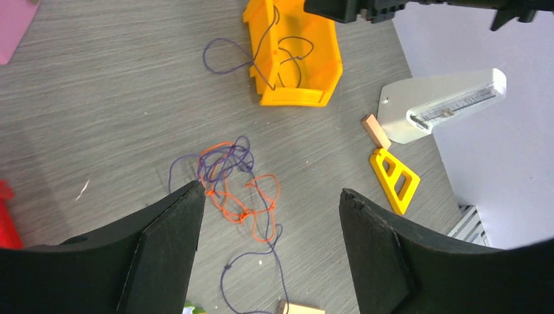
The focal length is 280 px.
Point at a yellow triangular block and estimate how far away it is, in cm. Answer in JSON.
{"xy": [381, 157], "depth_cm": 53.9}
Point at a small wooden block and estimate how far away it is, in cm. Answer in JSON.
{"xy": [370, 123], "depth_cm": 53.9}
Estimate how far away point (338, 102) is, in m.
0.522
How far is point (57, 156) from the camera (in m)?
0.302
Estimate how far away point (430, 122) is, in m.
0.525
